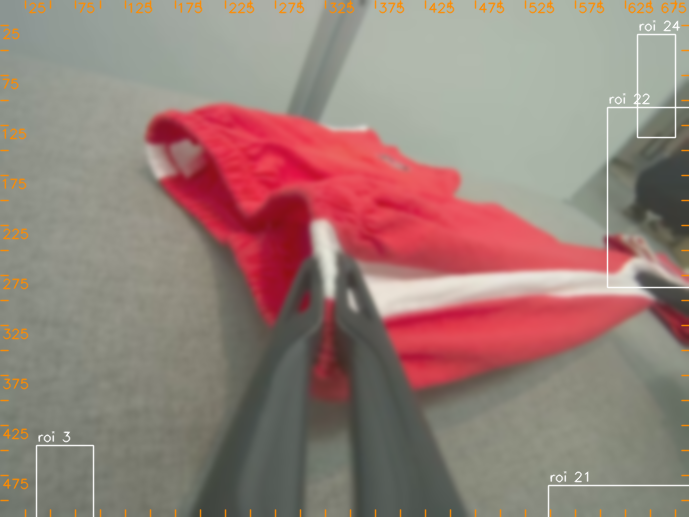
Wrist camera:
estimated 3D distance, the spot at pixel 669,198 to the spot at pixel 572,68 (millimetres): 2559
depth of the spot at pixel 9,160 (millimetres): 164
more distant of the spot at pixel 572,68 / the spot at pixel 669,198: spot at pixel 669,198
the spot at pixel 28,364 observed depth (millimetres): 112
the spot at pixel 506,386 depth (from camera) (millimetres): 210
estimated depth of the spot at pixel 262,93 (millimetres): 626
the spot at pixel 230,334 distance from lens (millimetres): 154
